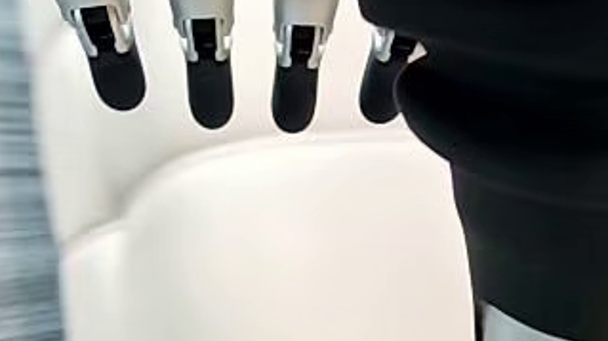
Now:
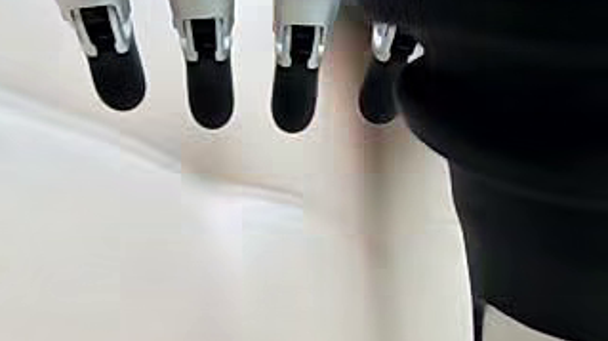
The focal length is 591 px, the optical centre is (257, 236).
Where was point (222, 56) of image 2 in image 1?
on the gripper
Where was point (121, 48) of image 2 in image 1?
on the gripper
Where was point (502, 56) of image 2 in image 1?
on the gripper
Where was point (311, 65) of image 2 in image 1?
on the gripper
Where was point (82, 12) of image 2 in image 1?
on the gripper
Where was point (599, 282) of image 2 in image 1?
on the gripper
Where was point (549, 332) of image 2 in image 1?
on the gripper
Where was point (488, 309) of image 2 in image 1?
on the gripper
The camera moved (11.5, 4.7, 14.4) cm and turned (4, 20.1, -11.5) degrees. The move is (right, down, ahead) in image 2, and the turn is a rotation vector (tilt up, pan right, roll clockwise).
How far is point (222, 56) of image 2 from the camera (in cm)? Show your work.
Match in image 1: it moves with the camera, so can't triangulate
Depth by eye: about 18.0 cm
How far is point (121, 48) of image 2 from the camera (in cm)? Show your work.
Match in image 1: it moves with the camera, so can't triangulate
Depth by eye: about 16.3 cm
